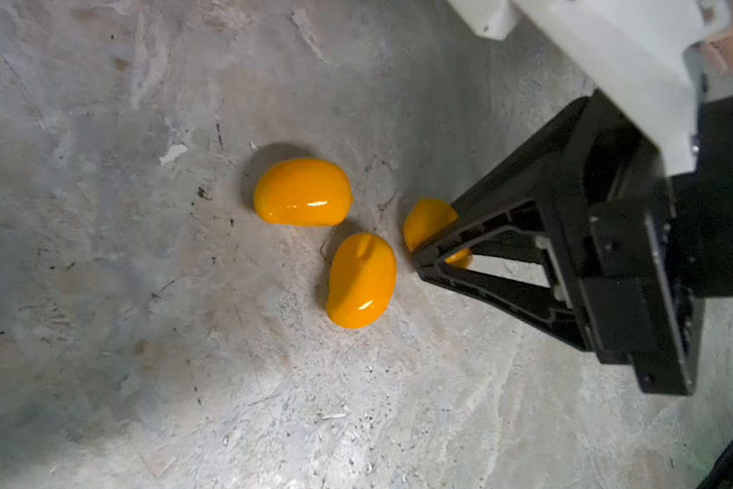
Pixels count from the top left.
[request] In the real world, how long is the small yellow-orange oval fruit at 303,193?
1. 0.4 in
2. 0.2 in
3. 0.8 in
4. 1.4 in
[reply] 4.
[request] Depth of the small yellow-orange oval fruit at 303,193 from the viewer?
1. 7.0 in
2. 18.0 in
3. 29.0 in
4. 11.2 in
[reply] 1.
